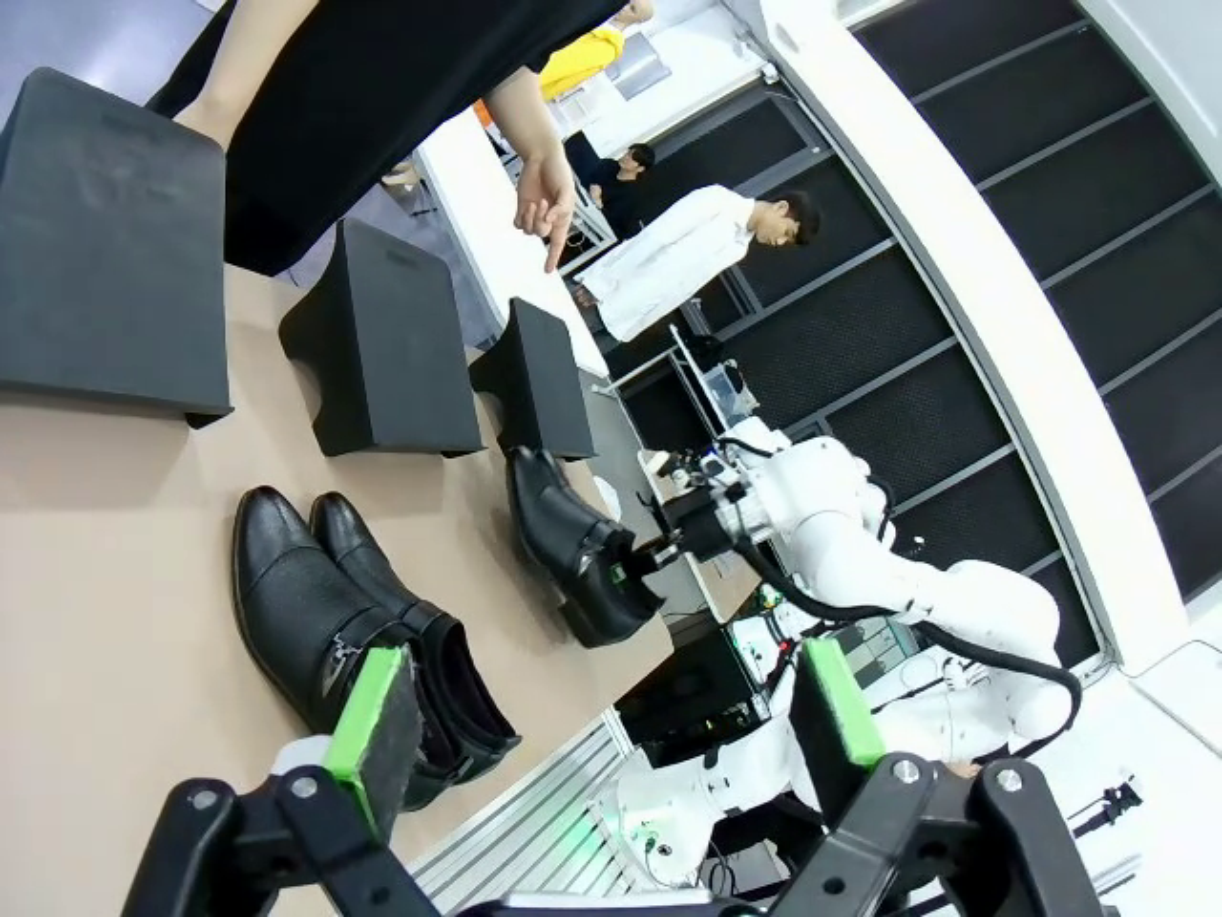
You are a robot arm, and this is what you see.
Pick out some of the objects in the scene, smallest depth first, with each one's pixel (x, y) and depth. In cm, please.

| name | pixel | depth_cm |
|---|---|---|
| black shoe stand | [111, 209] | 37.3 |
| black shoe stand | [380, 333] | 67.2 |
| black shoe stand | [531, 371] | 101.8 |

